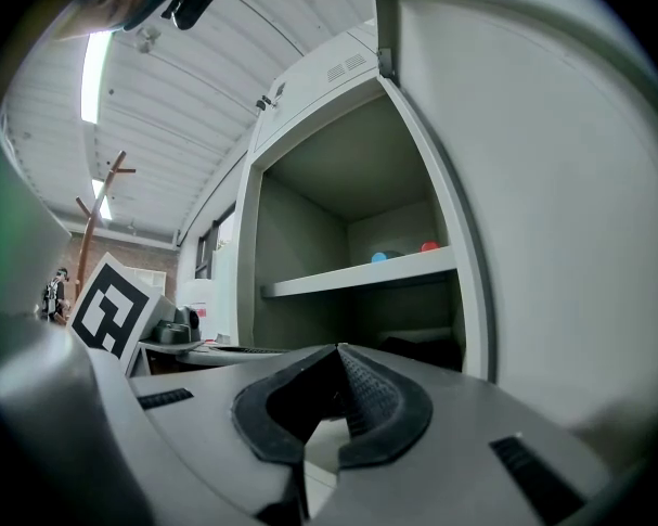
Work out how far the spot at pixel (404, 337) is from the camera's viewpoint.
43.4 cm

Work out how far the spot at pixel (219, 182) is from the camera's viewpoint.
183.4 cm

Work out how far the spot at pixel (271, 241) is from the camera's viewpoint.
30.1 cm

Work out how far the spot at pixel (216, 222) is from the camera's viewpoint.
262.9 cm

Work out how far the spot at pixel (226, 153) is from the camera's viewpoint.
163.1 cm

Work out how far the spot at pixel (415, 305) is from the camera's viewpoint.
43.2 cm

